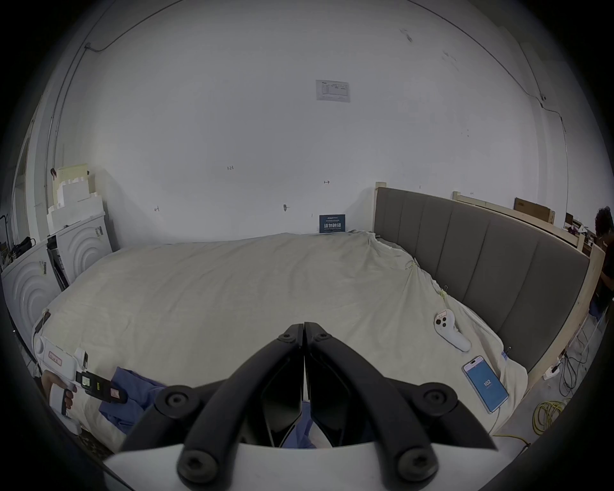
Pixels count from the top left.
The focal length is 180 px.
[INFO] depth reading for the spot at 461,255: 17 in.
[INFO] depth reading for the spot at 148,213: 41 in.
[INFO] greater camera distance (the spot at 257,322, the spot at 212,235): The spot at 212,235.
